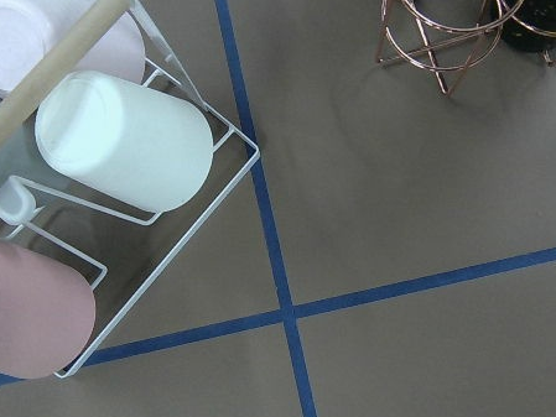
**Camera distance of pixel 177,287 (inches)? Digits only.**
17.5

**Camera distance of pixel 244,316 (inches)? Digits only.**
17.2

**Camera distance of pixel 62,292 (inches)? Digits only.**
14.0

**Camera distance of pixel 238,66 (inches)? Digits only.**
18.6

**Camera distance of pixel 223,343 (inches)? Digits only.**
17.2

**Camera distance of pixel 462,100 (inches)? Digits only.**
17.8

